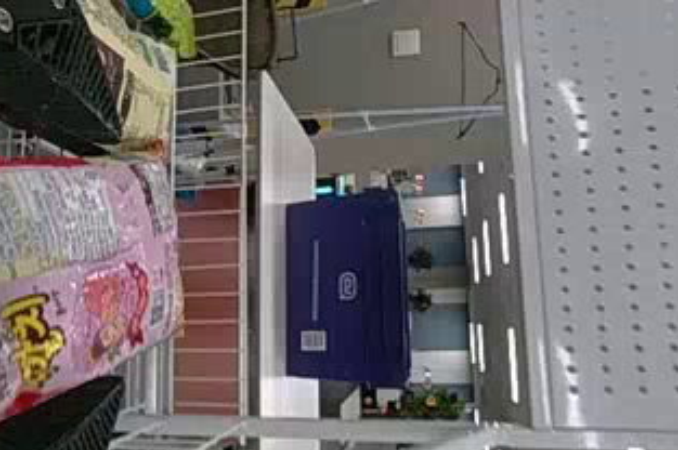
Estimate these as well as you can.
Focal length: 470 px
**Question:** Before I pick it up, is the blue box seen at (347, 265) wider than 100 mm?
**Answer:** yes

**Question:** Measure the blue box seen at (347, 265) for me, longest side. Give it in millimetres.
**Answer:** 491 mm

